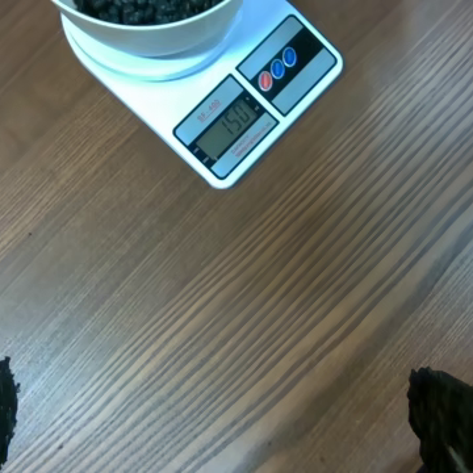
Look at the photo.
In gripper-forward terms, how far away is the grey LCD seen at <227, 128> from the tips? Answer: 265 millimeters
